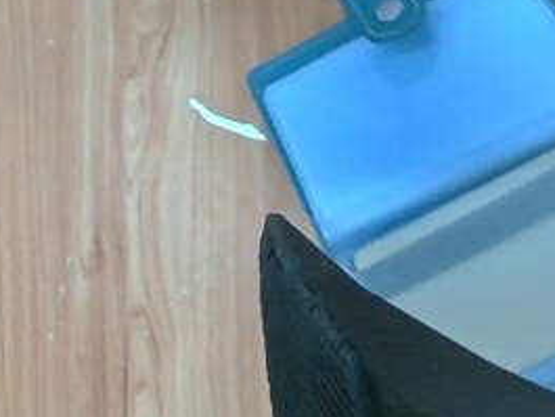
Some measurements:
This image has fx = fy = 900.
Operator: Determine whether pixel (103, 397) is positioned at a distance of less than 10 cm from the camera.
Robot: No.
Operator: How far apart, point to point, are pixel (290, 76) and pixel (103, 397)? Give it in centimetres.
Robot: 12.9 cm.
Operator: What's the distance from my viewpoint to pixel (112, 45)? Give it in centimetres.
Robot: 34.9 cm.
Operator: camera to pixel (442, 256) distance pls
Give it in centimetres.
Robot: 28.3 cm.
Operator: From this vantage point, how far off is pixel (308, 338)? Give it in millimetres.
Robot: 101 mm.
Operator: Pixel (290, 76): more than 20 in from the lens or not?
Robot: No.
